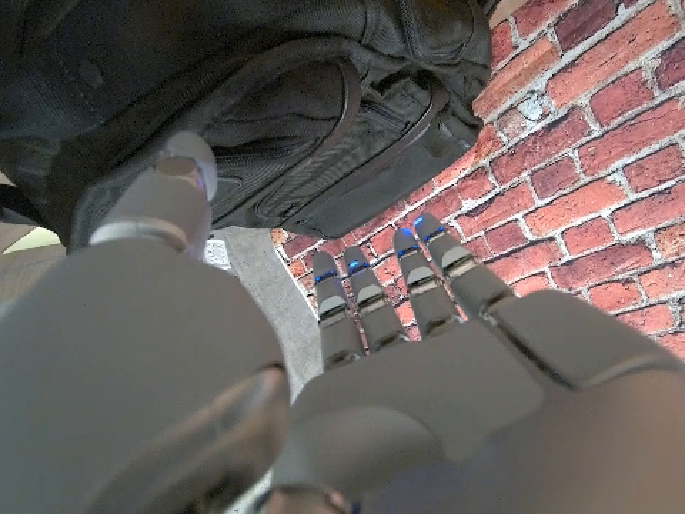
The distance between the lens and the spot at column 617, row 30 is 0.50 meters.
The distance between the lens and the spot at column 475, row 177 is 0.74 meters.
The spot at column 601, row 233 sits 0.61 meters from the camera.
